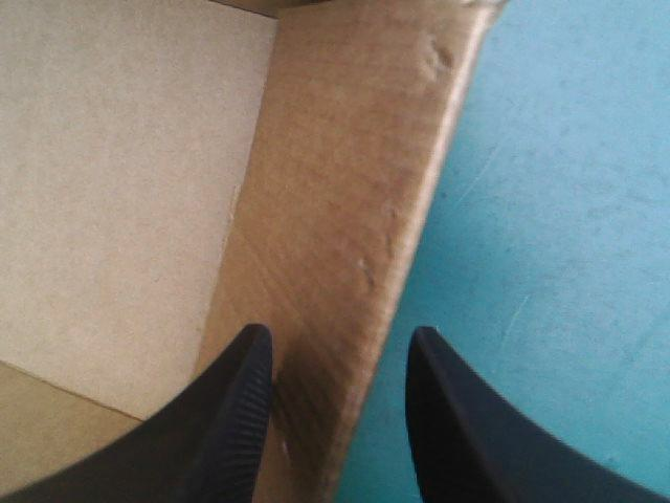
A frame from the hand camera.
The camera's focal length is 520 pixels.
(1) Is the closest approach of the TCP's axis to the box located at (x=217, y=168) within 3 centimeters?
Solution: No
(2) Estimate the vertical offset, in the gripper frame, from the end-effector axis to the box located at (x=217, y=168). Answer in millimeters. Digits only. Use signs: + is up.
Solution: 23
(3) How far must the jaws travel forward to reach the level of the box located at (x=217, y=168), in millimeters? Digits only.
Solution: 96
